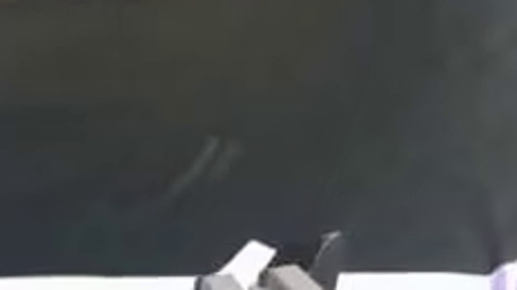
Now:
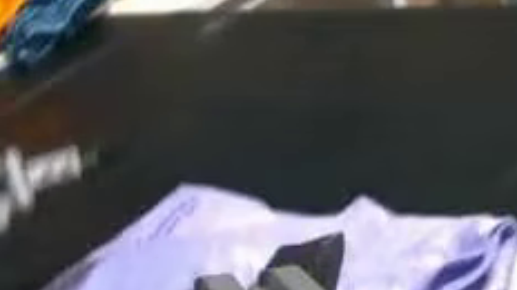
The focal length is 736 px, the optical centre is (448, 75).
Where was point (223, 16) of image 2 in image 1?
out of view
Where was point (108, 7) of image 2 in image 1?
out of view
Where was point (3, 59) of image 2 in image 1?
out of view
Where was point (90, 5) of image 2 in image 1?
out of view
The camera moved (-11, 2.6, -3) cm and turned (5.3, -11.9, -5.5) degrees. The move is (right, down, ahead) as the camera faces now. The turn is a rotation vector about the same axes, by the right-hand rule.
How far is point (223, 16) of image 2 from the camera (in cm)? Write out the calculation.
Match in image 1: out of view, so can't triangulate
Depth ≈ 86.3 cm
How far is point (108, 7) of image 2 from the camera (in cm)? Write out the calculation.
Match in image 1: out of view, so can't triangulate
Depth ≈ 98.8 cm
